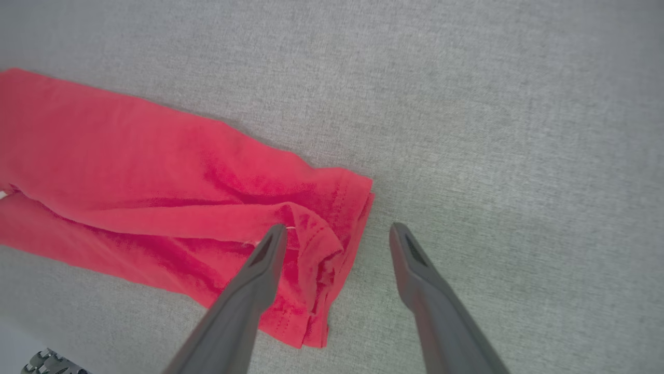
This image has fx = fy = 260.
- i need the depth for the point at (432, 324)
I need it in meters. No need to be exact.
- Approximately 0.07m.
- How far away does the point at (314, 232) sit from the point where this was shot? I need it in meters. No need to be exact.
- Approximately 0.14m.
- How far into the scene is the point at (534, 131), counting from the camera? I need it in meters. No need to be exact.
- Approximately 0.14m.
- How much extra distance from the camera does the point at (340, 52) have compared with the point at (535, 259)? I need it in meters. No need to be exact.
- Approximately 0.03m.
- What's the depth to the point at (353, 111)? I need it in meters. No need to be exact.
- Approximately 0.16m.
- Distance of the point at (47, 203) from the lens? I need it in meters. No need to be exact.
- Approximately 0.18m.
